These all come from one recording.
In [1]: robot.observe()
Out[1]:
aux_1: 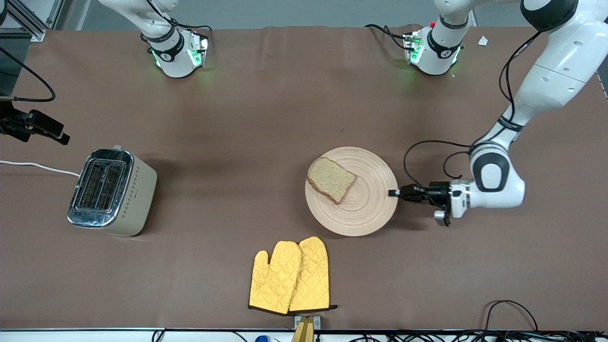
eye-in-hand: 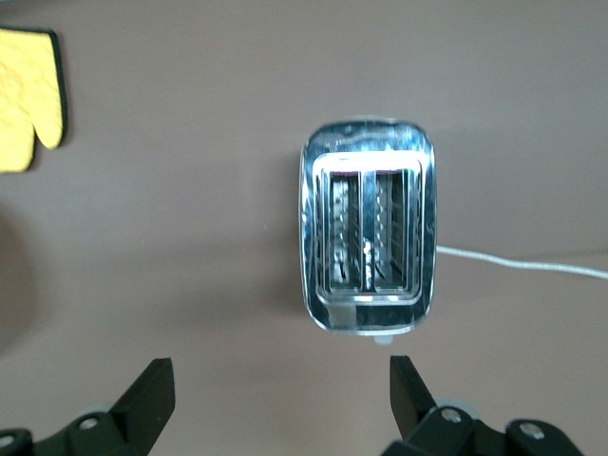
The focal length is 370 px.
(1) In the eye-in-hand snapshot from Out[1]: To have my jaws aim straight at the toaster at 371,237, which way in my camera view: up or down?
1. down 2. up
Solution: 2. up
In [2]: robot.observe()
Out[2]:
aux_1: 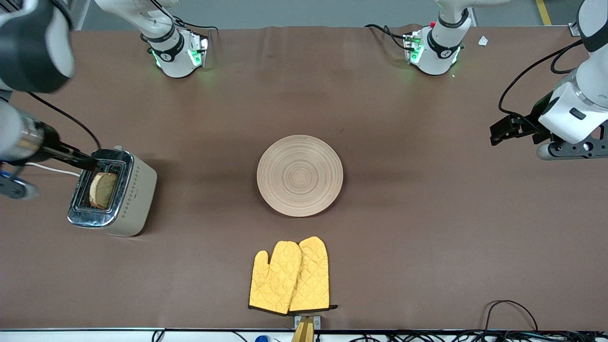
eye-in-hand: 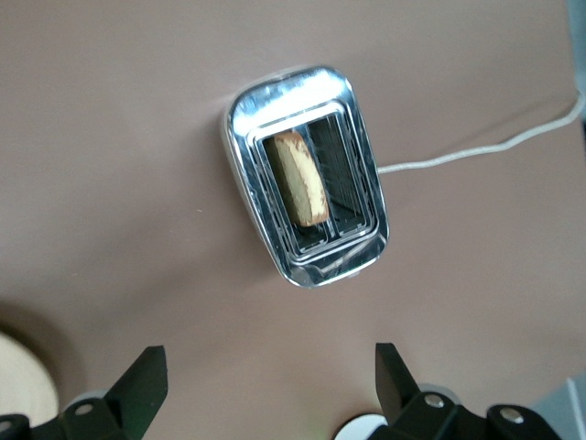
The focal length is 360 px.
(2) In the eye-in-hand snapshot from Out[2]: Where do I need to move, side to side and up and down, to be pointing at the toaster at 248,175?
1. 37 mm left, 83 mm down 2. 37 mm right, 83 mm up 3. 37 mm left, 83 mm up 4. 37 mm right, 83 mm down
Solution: 3. 37 mm left, 83 mm up
